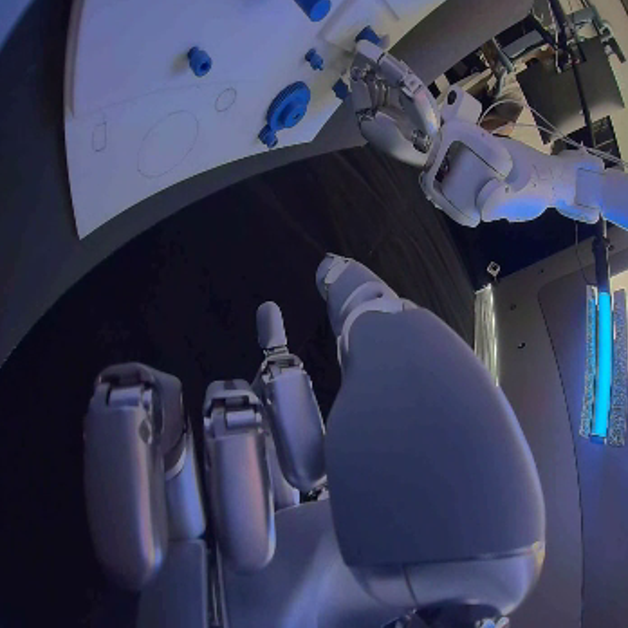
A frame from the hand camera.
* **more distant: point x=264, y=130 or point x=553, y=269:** point x=553, y=269
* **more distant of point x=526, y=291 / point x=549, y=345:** point x=526, y=291
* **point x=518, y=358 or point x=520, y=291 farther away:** point x=520, y=291
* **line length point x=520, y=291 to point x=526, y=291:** 0.06 m
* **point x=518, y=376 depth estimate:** 1.49 m
